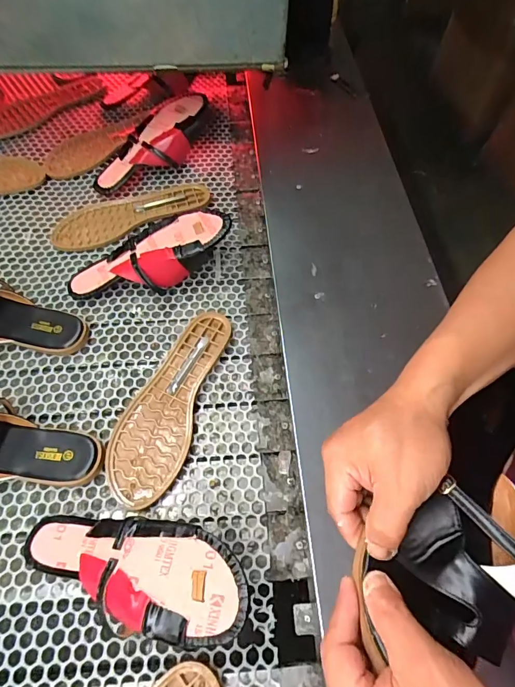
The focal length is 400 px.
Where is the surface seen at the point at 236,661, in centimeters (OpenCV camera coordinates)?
(-1.9, 30.1, 38.1)

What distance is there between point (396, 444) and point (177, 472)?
0.932 ft

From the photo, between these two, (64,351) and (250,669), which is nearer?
(250,669)

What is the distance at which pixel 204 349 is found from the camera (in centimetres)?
53.8

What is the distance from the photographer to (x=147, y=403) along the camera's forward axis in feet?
1.65

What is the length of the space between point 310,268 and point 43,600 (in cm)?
51.2

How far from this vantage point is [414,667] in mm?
212

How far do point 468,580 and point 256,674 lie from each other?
0.842 ft

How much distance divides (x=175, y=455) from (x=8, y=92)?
86.8 cm

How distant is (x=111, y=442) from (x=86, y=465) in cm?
3.7

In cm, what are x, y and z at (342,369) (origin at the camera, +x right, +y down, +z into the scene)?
(10.8, 3.3, 51.1)

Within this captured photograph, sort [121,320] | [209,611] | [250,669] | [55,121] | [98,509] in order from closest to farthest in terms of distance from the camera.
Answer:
[209,611] < [250,669] < [98,509] < [121,320] < [55,121]

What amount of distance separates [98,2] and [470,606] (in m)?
0.78

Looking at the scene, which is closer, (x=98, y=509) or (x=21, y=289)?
(x=98, y=509)

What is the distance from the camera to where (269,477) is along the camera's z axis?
0.47 m

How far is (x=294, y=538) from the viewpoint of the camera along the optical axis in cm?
43.5

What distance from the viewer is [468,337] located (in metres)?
0.29

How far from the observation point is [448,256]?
4.520 feet

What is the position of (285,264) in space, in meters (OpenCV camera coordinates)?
(0.043, -0.119, 0.608)

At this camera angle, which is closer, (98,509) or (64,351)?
(98,509)

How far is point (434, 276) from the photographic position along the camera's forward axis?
58.4 cm

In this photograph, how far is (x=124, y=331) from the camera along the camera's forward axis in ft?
1.83

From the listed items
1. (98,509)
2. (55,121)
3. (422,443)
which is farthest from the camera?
(55,121)
